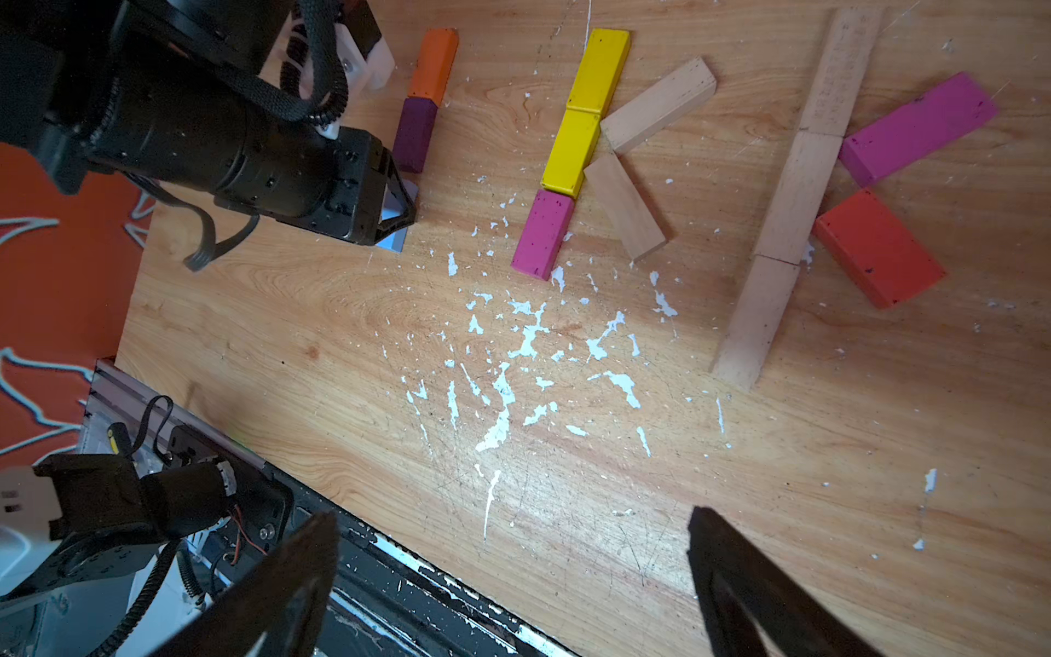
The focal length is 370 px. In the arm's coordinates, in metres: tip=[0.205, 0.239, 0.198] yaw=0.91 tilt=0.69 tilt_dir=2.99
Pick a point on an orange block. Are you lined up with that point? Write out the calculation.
Orange block: pixel (439, 44)
Going straight down, the gripper lands at: (613, 431)
Gap right in the picture ≈ -0.144 m
Gap up in the picture ≈ 0.316 m
Picture right, in the arm's axes = (cos(yaw), sin(yaw)) = (cos(0.91), sin(0.91)) = (0.614, 0.790)
Picture up, in the arm's axes = (-sin(yaw), cos(yaw)) = (-0.790, 0.614)
Move = gap right × picture right + gap up × picture up = -0.144 × (0.614, 0.790) + 0.316 × (-0.790, 0.614) = (-0.338, 0.080) m
Goal = tip + move = (0.205, 0.239) + (-0.338, 0.080) = (-0.133, 0.319) m
Distance to move = √((-0.338)² + 0.080²) = 0.347 m
Lined up (within 0.02 m)? 0.347 ≥ 0.02, so no
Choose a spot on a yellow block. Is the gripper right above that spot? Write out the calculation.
Yellow block: pixel (607, 44)
Going straight down, the gripper lands at: (613, 431)
Gap right in the picture ≈ 0.006 m
Gap up in the picture ≈ 0.269 m
Picture right, in the arm's axes = (cos(yaw), sin(yaw)) = (cos(0.91), sin(0.91)) = (0.614, 0.790)
Picture up, in the arm's axes = (-sin(yaw), cos(yaw)) = (-0.790, 0.614)
Move = gap right × picture right + gap up × picture up = 0.006 × (0.614, 0.790) + 0.269 × (-0.790, 0.614) = (-0.209, 0.170) m
Goal = tip + move = (0.205, 0.239) + (-0.209, 0.170) = (-0.004, 0.409) m
Distance to move = √((-0.209)² + 0.170²) = 0.269 m
Lined up (within 0.02 m)? 0.269 ≥ 0.02, so no
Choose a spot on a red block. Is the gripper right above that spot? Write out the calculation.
Red block: pixel (870, 242)
Going straight down, the gripper lands at: (613, 431)
Gap right in the picture ≈ 0.149 m
Gap up in the picture ≈ 0.108 m
Picture right, in the arm's axes = (cos(yaw), sin(yaw)) = (cos(0.91), sin(0.91)) = (0.614, 0.790)
Picture up, in the arm's axes = (-sin(yaw), cos(yaw)) = (-0.790, 0.614)
Move = gap right × picture right + gap up × picture up = 0.149 × (0.614, 0.790) + 0.108 × (-0.790, 0.614) = (0.006, 0.184) m
Goal = tip + move = (0.205, 0.239) + (0.006, 0.184) = (0.211, 0.423) m
Distance to move = √(0.006² + 0.184²) = 0.184 m
Lined up (within 0.02 m)? 0.184 ≥ 0.02, so no
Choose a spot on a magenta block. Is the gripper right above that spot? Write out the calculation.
Magenta block: pixel (862, 154)
Going straight down, the gripper lands at: (613, 431)
Gap right in the picture ≈ 0.149 m
Gap up in the picture ≈ 0.158 m
Picture right, in the arm's axes = (cos(yaw), sin(yaw)) = (cos(0.91), sin(0.91)) = (0.614, 0.790)
Picture up, in the arm's axes = (-sin(yaw), cos(yaw)) = (-0.790, 0.614)
Move = gap right × picture right + gap up × picture up = 0.149 × (0.614, 0.790) + 0.158 × (-0.790, 0.614) = (-0.033, 0.215) m
Goal = tip + move = (0.205, 0.239) + (-0.033, 0.215) = (0.172, 0.454) m
Distance to move = √((-0.033)² + 0.215²) = 0.218 m
Lined up (within 0.02 m)? 0.218 ≥ 0.02, so no
